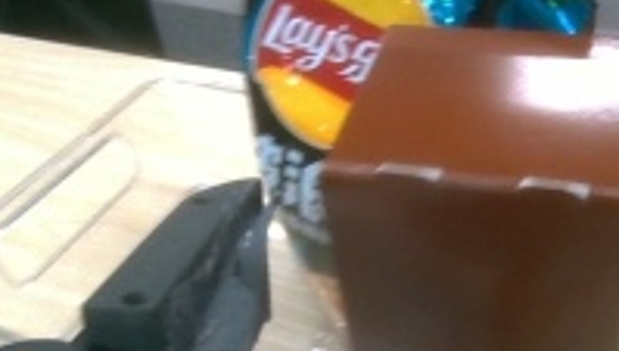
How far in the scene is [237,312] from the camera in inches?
3.40

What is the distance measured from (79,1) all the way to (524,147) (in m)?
1.49

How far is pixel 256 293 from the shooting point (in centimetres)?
9.3

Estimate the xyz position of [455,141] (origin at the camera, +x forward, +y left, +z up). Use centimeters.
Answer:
(10.5, -2.3, 0.5)

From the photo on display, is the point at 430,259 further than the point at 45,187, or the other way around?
the point at 45,187

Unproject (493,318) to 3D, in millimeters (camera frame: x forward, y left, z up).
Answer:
(115, -32, -25)

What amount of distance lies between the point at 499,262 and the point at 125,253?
30.2cm

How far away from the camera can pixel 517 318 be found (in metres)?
0.11

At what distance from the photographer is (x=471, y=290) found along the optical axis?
11.1 centimetres

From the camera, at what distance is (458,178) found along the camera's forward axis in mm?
98

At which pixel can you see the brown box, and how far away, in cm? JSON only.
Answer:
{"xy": [502, 268], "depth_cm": 10.6}

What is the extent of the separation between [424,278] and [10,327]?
27.0 cm

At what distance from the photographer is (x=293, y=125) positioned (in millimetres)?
209

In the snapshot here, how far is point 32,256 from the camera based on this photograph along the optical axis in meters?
0.39

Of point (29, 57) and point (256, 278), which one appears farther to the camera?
point (29, 57)

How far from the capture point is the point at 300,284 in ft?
1.12

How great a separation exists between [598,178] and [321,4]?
125 millimetres

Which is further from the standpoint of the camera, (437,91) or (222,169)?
(222,169)
